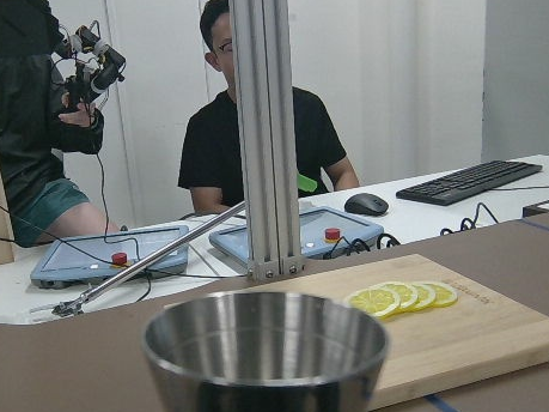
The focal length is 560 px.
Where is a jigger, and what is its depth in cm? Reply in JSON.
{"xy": [241, 397], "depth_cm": 20.3}
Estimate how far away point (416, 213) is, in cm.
126.4
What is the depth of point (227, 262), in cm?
107.5
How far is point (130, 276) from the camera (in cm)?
97.7
